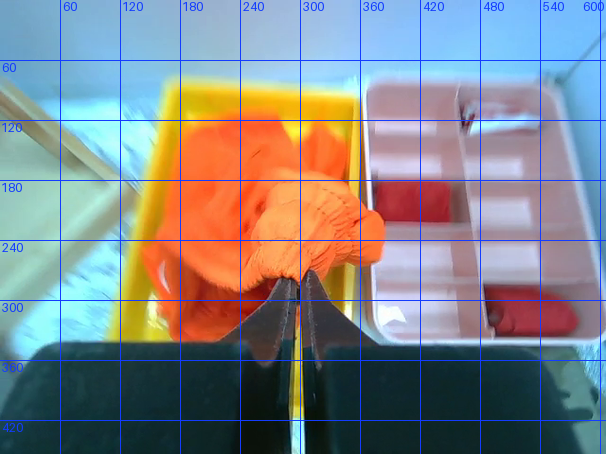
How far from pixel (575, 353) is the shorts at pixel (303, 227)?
15.1 in

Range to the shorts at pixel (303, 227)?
6.3 in

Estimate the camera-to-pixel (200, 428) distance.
1.2 in

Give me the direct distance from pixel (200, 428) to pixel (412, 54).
22.4 in

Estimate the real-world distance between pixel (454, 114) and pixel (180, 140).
13.8 in

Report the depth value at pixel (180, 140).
19.2 in

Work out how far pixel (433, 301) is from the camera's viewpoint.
17.5 in

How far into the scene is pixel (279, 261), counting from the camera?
5.6 in

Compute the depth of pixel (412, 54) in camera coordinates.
20.1 in

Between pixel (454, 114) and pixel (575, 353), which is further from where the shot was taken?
Pixel (454, 114)

